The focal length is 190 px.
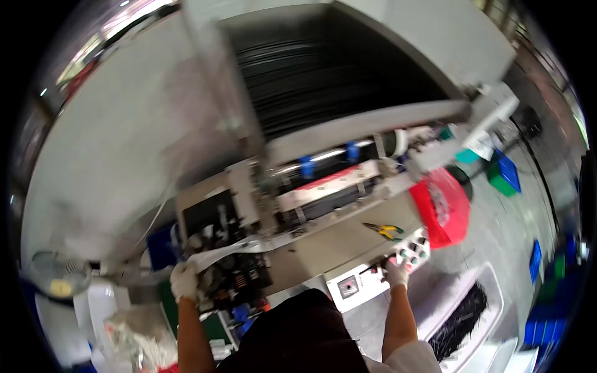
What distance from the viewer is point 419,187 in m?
0.633

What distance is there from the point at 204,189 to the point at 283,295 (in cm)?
79.9

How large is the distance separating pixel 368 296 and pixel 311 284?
51.6 centimetres

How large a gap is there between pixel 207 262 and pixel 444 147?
0.905m

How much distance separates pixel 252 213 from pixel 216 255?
161 millimetres

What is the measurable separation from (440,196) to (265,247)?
83.6cm

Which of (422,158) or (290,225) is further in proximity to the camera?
(422,158)

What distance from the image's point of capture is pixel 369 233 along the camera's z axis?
615 millimetres

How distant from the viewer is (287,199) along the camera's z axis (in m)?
0.416

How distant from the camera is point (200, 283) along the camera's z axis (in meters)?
0.455

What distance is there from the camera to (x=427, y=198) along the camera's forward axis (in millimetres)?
612

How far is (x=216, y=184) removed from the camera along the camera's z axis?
0.659m

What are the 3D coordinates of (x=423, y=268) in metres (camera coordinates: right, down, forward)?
(0.795, 0.460, 1.012)

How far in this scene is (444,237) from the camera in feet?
1.835

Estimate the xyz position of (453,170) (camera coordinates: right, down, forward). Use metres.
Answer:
(1.287, -0.241, 1.242)

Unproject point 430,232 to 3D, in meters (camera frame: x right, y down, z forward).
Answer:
(0.502, 0.131, 0.618)

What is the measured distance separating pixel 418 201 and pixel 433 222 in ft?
0.365

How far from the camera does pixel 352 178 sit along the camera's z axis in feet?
1.489

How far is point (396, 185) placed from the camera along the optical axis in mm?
612
